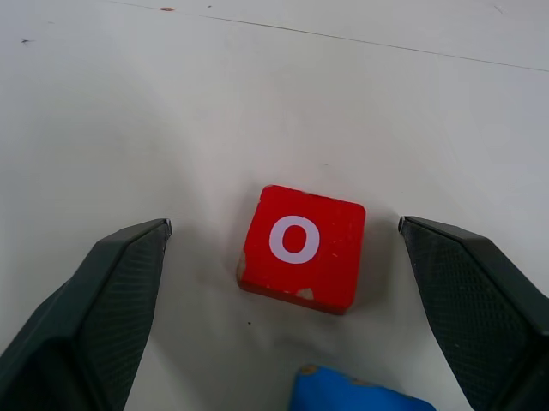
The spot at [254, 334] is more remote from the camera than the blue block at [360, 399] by 2.0 cm.
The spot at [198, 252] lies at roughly 10.5 cm from the camera.
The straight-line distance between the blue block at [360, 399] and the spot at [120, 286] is 5.8 cm.
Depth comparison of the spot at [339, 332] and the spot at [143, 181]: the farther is the spot at [143, 181].
